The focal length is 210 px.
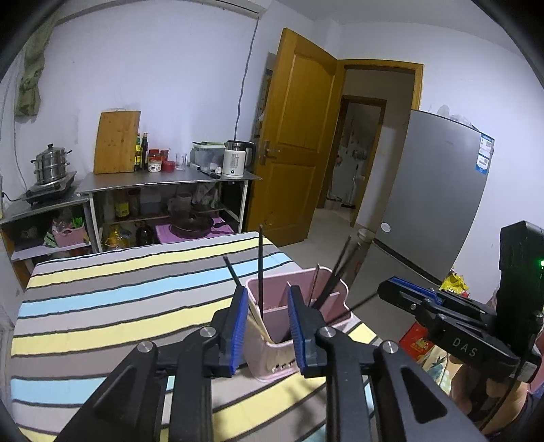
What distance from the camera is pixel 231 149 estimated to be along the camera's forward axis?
1236 millimetres

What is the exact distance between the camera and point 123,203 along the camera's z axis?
117.5 centimetres

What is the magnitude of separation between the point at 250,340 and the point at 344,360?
0.250 metres

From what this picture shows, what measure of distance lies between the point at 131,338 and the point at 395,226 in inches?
46.18

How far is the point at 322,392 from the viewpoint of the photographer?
26.0 cm

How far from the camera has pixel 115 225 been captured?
1.226 metres

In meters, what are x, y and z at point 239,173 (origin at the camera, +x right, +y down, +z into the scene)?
(-0.194, -0.418, 1.310)

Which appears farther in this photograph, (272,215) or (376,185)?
(376,185)

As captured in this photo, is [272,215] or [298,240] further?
[298,240]

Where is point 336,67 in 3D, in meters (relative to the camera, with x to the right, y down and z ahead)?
(0.622, -1.577, 1.380)

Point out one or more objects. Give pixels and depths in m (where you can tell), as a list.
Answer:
- clear glass (181,160)
- steel steamer pot (51,164)
- wooden cutting board (117,142): 1.027 m
- yellow wooden door (296,136): 1.554 m
- striped cloth (102,306): 0.306 m
- grey fridge (439,190): 0.737 m

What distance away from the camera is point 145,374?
1.99 inches

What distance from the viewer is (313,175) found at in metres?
1.915

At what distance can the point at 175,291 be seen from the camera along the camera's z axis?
40.4 cm

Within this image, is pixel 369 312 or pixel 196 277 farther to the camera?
pixel 369 312

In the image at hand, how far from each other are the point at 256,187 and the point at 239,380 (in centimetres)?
142.9

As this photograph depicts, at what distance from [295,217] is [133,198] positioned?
1.454m

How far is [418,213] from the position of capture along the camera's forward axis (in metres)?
0.852
